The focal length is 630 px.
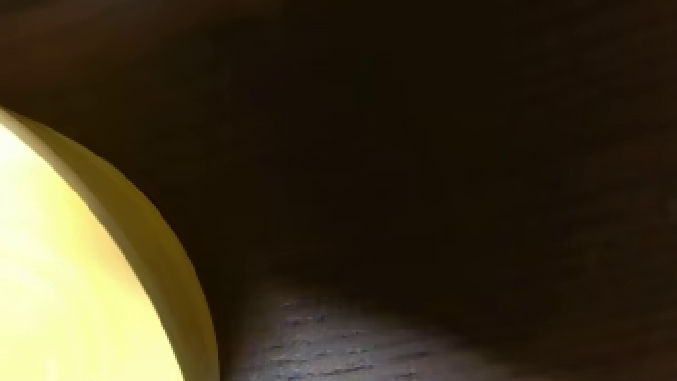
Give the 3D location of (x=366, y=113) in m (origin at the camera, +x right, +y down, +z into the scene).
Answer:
(0.005, -0.014, 0.117)

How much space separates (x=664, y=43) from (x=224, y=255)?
84 mm

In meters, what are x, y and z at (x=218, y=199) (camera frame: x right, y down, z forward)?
(-0.023, 0.002, 0.121)

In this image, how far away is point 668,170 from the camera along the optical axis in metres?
0.115

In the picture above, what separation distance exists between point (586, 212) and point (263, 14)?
0.067 meters

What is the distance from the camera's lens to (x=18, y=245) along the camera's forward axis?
12.0 centimetres

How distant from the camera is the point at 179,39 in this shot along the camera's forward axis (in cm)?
11.8

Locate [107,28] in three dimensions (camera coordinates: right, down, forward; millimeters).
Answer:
(-45, -32, 119)

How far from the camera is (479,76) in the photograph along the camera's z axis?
0.115 metres

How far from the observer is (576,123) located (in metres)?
0.115

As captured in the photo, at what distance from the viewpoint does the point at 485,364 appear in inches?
4.77

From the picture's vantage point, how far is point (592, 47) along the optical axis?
11.4 centimetres

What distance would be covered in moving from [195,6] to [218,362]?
70 millimetres

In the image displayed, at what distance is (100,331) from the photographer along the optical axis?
12.2cm

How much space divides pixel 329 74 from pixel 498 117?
0.031 m

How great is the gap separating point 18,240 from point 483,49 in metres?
0.095

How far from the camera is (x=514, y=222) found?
0.118m
